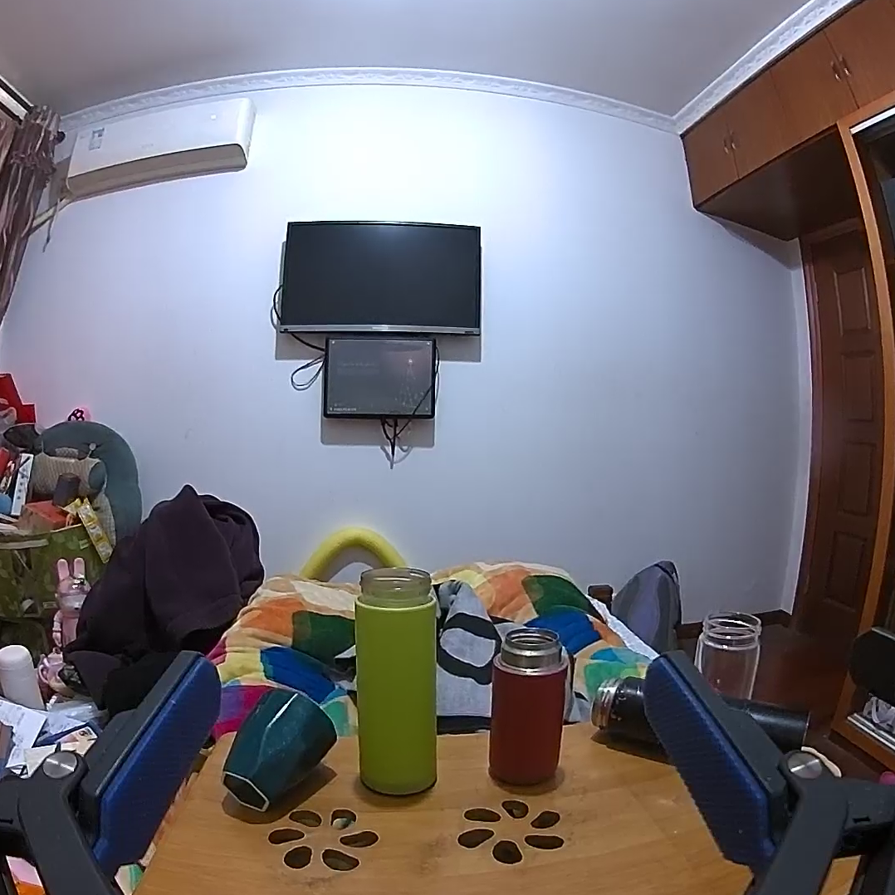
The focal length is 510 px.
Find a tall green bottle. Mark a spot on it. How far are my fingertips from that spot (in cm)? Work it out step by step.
Where the fingertips would meet: pixel (433, 643), depth ≈ 13.1 cm
Tall green bottle: pixel (393, 609), depth ≈ 35.4 cm
Ahead = object depth - fingertip depth = 35.4 - 13.1 = 22.3 cm
Right of the fingertips ≈ -2.8 cm
Down from the fingertips ≈ 3.5 cm
Distance = √(ahead² + right² + down²) = √(22.3² + (-2.8)² + 3.5²) = 22.7 cm
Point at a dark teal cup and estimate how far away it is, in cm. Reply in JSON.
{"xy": [283, 736], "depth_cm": 34.8}
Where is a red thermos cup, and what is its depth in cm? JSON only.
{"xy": [532, 662], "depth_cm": 37.6}
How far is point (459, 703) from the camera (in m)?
0.59
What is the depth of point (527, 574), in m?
1.15
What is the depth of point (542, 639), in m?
0.39
